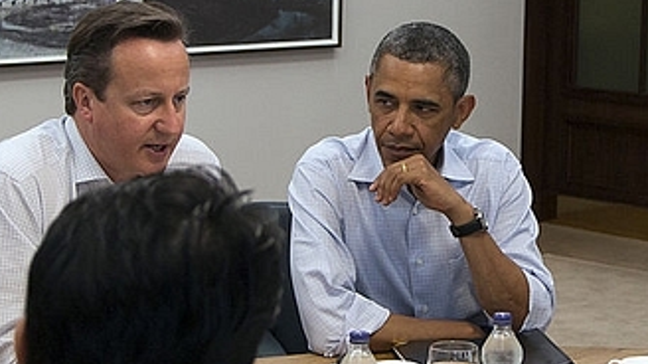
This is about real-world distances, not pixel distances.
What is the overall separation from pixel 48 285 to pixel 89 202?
10 centimetres

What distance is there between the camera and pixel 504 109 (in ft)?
24.7

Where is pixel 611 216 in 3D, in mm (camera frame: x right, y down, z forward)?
(1499, 180, 9303)

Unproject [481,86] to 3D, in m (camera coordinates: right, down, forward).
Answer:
(0.65, -0.40, 7.39)

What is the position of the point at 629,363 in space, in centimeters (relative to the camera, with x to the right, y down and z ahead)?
(56, 33, 325)

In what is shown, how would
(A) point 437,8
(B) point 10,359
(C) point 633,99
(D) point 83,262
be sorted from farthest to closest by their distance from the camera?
(C) point 633,99
(A) point 437,8
(B) point 10,359
(D) point 83,262

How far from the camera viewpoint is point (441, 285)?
4.04m

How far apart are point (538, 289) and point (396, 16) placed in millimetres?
3273

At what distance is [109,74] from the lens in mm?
3671

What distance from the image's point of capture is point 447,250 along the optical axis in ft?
13.2

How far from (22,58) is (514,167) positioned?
2.43 metres

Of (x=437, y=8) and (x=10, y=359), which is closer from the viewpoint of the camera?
(x=10, y=359)

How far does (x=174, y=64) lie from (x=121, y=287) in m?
2.18

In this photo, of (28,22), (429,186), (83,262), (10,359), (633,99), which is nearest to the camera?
(83,262)

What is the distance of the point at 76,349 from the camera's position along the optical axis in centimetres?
157

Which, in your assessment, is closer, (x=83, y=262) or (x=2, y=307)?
(x=83, y=262)

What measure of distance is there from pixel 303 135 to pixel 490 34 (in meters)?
1.05

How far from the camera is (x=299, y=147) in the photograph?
6.84 m

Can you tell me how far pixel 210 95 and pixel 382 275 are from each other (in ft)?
8.55

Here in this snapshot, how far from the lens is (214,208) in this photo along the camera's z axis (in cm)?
163

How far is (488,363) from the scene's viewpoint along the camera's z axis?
3.06 metres

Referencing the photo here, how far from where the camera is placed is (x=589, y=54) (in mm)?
9058

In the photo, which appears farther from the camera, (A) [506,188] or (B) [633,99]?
(B) [633,99]
